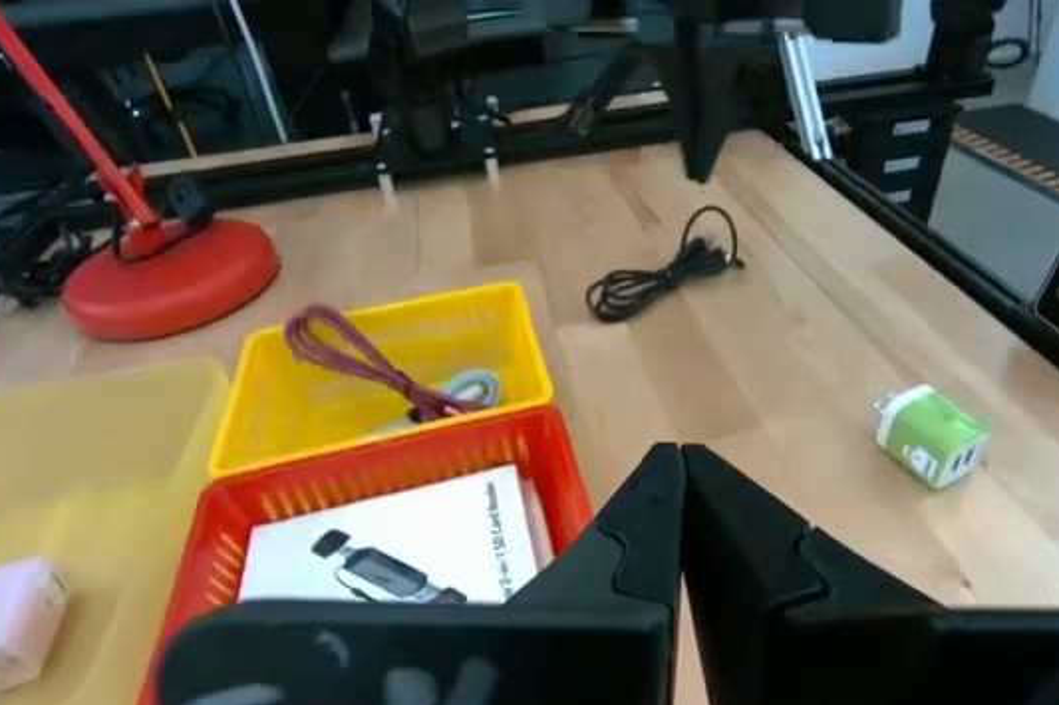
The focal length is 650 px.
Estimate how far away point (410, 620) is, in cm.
3.5
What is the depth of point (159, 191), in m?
0.541
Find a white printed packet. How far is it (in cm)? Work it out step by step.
Location: (402, 557)
Edges: (238, 595), (529, 528)
Span in pixels = √((529 − 238)² + (595 − 528)²) = 299 px
Physical span ≈ 11.5 cm
Distance = focal length × physical span / span in pixels = 650 × 11.5 / 299 = 25.0 cm
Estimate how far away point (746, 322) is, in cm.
43.1
